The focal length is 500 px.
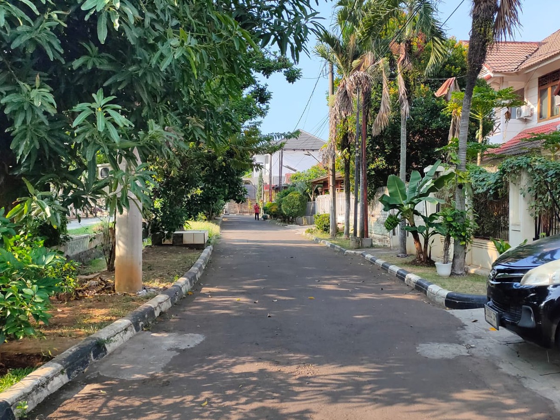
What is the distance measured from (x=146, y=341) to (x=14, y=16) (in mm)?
4022

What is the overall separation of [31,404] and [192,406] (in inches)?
53.1

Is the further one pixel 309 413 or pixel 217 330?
pixel 217 330

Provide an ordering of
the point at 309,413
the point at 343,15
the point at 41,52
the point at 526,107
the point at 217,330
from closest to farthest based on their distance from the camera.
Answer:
the point at 309,413
the point at 41,52
the point at 217,330
the point at 343,15
the point at 526,107

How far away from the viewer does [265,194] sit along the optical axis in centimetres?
7422

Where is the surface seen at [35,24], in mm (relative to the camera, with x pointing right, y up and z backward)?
(-2119, 1612, -4299)

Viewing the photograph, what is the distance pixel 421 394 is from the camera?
15.1 ft

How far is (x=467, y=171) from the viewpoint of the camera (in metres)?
10.9

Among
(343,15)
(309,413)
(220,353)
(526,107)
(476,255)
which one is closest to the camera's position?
(309,413)

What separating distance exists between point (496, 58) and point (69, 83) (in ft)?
68.1

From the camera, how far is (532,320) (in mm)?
5050

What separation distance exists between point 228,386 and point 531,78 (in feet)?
63.7

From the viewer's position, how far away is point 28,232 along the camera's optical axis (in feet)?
16.4

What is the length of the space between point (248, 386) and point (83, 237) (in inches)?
384

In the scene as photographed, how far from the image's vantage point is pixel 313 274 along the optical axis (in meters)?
12.5

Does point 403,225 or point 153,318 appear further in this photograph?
point 403,225

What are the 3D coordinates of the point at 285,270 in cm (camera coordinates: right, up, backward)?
(13, -159, -1327)

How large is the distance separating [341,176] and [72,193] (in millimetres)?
24341

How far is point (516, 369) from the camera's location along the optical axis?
5.33 metres

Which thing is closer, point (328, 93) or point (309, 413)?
point (309, 413)

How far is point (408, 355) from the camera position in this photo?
19.0 feet

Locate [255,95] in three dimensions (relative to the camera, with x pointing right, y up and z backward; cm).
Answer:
(-112, 515, -2258)

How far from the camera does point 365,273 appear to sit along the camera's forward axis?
12813mm
